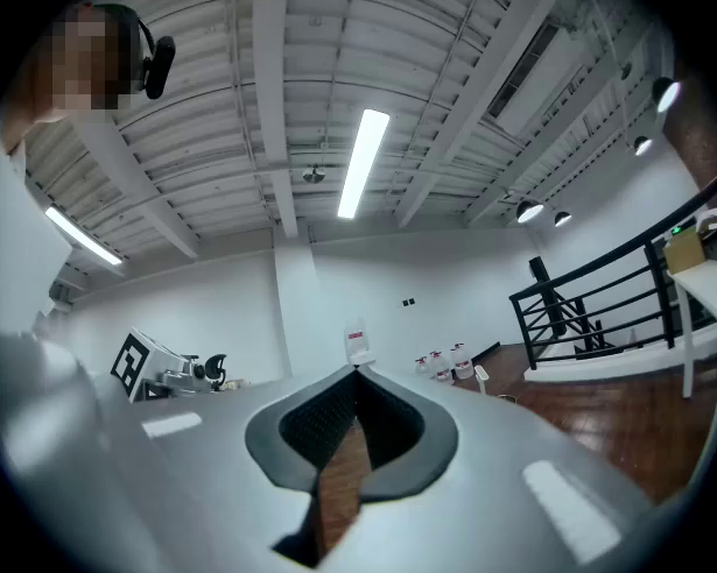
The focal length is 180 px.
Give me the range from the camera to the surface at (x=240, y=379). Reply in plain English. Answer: Relative to the camera, the surface at (x=240, y=379) sits at a depth of 195.5 centimeters.
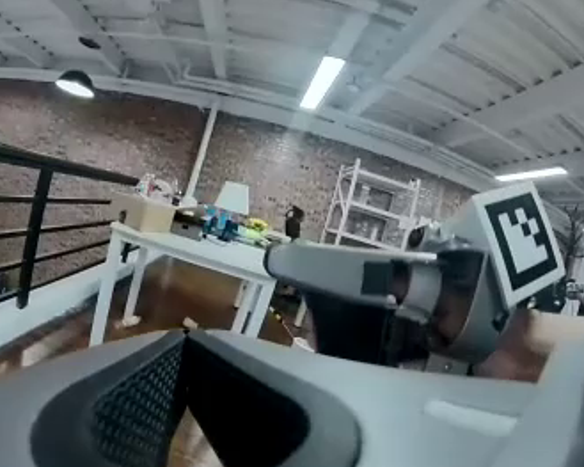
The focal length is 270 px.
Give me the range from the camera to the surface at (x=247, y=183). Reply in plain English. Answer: Relative to the camera, the surface at (x=247, y=183) sits at a depth of 406.9 centimeters.
